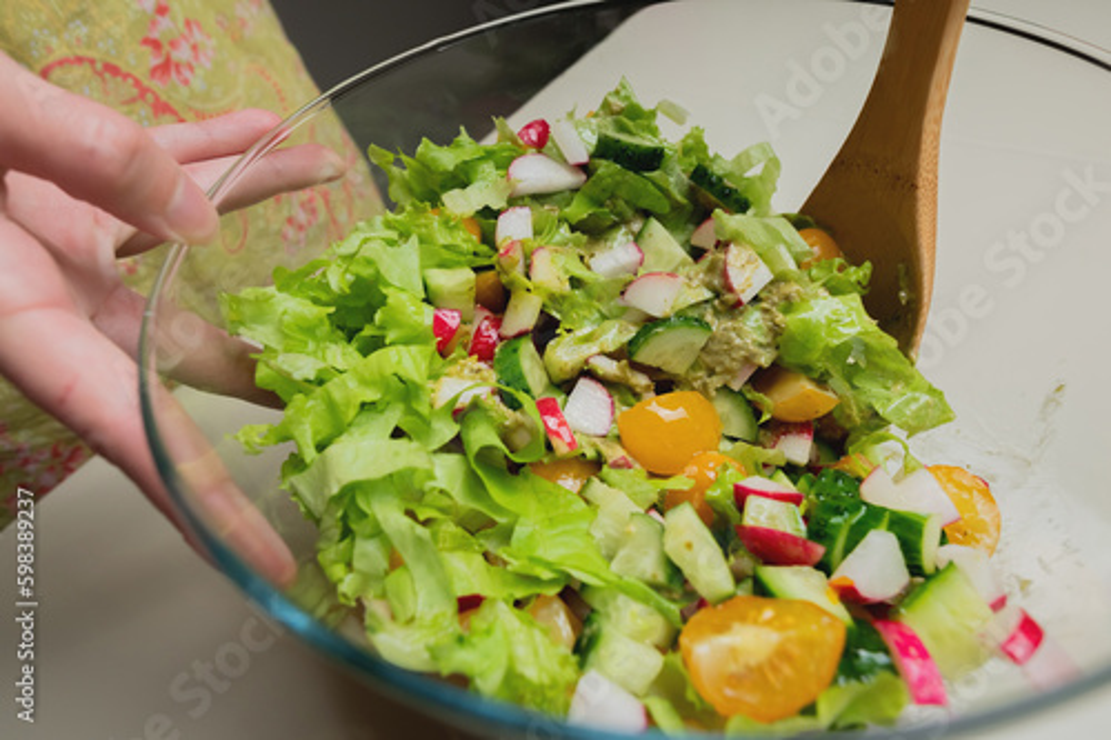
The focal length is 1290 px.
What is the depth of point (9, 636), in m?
0.307
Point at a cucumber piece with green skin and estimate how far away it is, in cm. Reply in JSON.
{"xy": [947, 621], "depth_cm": 24.6}
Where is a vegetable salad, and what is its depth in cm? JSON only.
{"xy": [623, 443], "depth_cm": 28.6}
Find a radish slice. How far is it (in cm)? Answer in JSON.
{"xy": [909, 494], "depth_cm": 27.4}
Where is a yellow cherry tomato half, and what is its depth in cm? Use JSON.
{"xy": [763, 654], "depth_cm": 22.6}
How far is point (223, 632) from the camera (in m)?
0.304
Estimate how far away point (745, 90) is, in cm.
35.8
